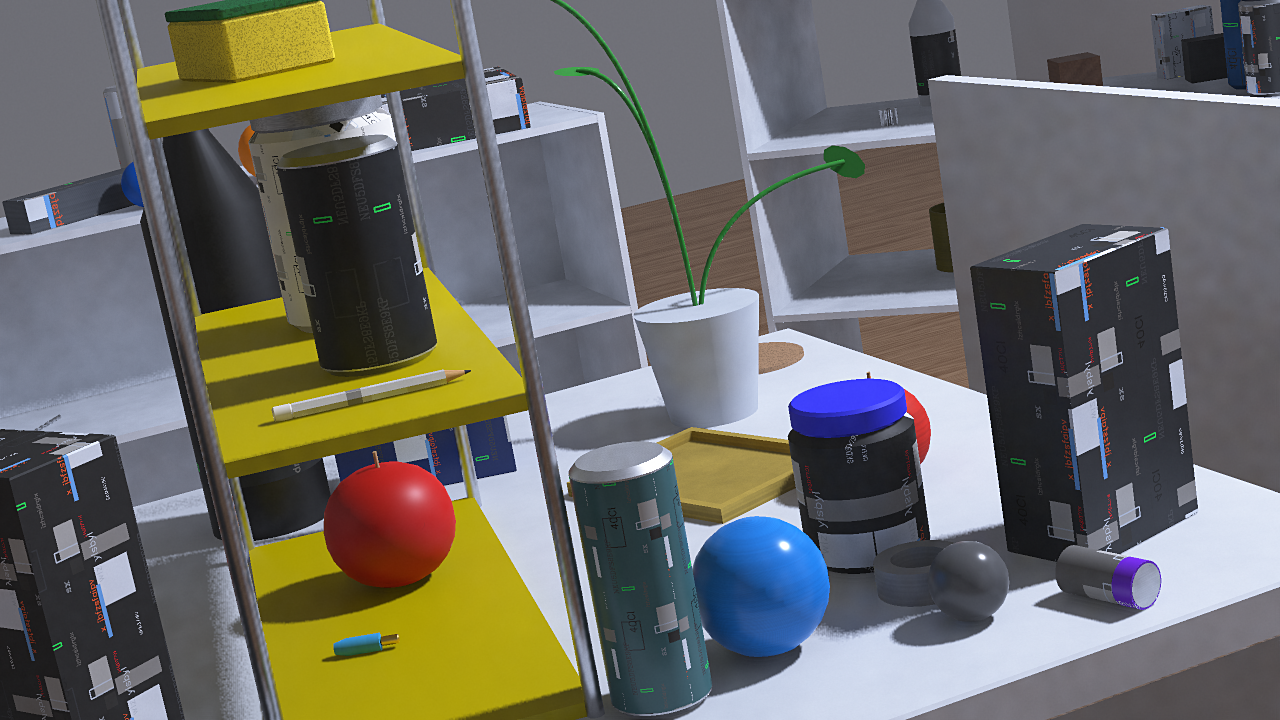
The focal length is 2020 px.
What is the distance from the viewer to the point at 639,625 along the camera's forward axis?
39.72 inches

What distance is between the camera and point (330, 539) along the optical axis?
4.069 ft

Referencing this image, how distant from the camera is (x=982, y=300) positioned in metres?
1.124

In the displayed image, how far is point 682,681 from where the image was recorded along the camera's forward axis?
1020 mm

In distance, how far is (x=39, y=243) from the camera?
226.4 centimetres

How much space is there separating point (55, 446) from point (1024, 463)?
0.534 metres

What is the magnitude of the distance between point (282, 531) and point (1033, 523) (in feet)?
1.829

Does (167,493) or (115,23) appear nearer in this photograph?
(115,23)

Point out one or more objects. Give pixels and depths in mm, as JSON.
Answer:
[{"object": "sponge", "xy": [248, 39], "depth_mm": 1061}]

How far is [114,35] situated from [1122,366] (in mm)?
565

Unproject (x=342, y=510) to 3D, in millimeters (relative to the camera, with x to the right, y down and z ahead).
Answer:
(-181, 92, 1232)

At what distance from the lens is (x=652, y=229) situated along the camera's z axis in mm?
5707

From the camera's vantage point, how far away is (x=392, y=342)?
1.093 metres

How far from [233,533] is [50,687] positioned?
0.132 metres

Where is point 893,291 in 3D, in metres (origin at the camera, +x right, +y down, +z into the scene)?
(0.329, -0.089, 2.626)

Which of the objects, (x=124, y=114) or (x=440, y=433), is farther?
(x=440, y=433)

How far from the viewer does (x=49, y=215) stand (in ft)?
7.568

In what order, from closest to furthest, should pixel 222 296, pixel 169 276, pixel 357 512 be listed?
pixel 169 276 → pixel 357 512 → pixel 222 296
